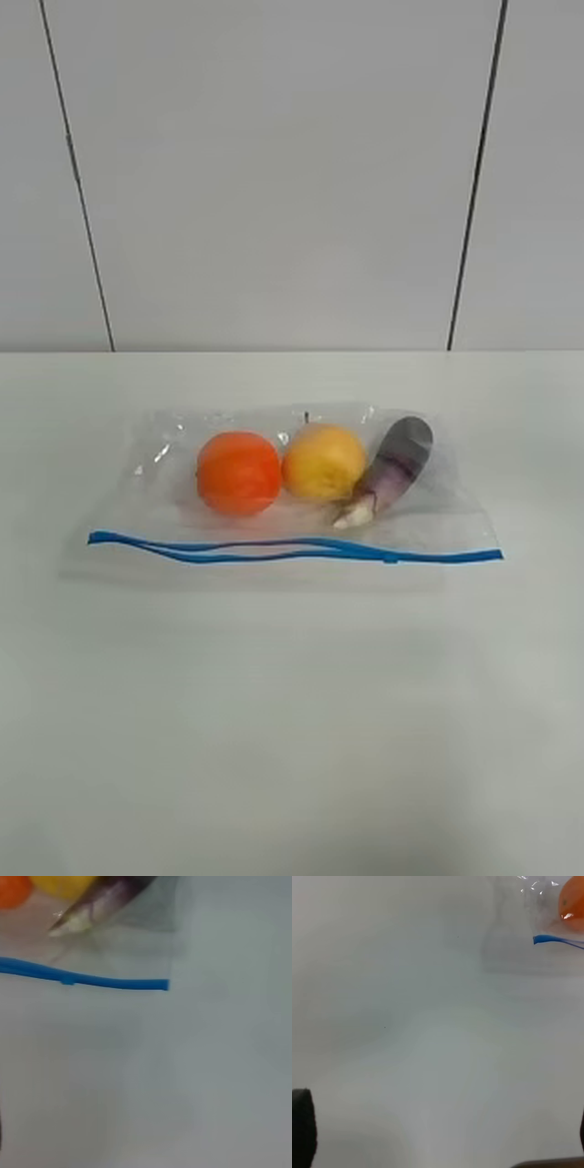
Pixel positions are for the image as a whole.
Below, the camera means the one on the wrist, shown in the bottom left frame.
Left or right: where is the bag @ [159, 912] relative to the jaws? left
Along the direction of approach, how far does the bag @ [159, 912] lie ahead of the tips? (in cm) 38.5 cm
